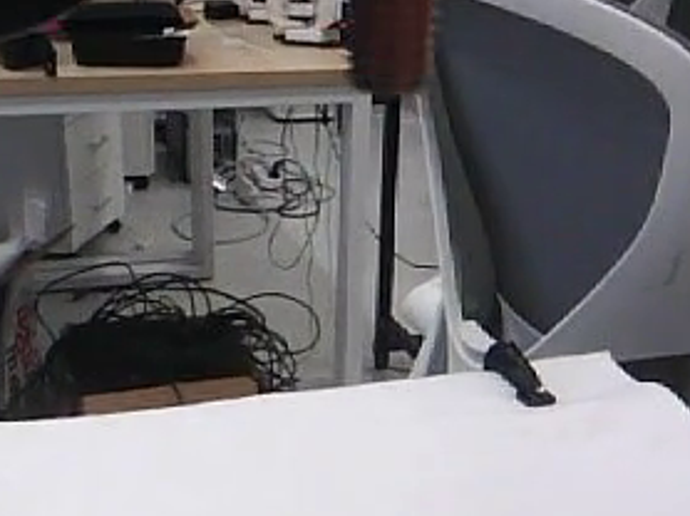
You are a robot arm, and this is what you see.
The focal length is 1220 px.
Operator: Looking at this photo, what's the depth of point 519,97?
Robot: The depth is 1.155 m.
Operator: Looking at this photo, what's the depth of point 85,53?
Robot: The depth is 1.939 m.
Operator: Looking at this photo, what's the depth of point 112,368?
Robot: The depth is 2.187 m.
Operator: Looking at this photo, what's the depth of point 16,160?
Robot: The depth is 3.235 m.
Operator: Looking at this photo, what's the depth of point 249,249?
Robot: The depth is 3.397 m.
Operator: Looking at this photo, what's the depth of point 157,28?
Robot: The depth is 1.965 m.
